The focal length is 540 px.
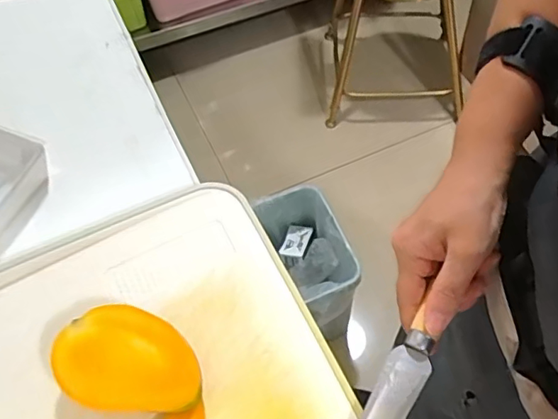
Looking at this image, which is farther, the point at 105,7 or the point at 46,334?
the point at 105,7

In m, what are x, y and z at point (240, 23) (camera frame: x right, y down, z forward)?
(-0.118, -0.621, 1.888)

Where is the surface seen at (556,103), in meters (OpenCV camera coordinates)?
(0.185, -0.071, 0.342)

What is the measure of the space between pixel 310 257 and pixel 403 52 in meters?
1.07

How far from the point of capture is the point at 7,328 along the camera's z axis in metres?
0.41

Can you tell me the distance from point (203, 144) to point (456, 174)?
181.7cm

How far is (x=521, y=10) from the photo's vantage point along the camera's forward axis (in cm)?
34.0

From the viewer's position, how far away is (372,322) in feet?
4.47

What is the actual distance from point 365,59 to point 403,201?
1.966 ft

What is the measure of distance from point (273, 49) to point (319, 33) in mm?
174

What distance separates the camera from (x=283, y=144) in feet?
7.07

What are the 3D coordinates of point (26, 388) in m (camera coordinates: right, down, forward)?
(-0.166, 0.120, 0.386)

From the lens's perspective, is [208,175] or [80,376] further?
[208,175]

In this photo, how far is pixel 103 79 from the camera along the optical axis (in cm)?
56.5

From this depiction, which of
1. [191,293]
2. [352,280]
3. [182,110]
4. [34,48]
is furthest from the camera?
[182,110]

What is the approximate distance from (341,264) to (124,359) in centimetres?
81.0

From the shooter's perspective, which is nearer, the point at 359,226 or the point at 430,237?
the point at 430,237

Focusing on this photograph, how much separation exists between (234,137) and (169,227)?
5.597 feet

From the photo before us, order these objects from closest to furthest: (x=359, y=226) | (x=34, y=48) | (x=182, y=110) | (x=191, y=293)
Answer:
(x=191, y=293) < (x=34, y=48) < (x=359, y=226) < (x=182, y=110)

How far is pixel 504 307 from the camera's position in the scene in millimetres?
349

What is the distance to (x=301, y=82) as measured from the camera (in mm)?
2061

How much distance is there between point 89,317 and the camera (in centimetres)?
36.5

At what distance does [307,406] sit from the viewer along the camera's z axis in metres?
0.34
